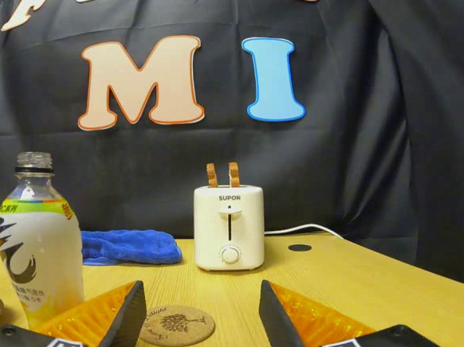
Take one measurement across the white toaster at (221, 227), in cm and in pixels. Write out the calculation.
Actual size ≈ 13.1 cm
Opposite edges: (194, 227), (263, 227)
Size in the image = 263 - 194 = 69 px
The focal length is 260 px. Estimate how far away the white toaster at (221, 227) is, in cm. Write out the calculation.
Depth = focal length × actual size / size in the image = 260 × 13.1 / 69 = 49.4 cm
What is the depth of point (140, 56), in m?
0.73
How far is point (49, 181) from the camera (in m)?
0.16
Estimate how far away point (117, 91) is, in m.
0.73
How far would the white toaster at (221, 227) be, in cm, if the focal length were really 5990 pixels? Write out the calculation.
Depth = focal length × actual size / size in the image = 5990 × 13.1 / 69 = 1137.2 cm
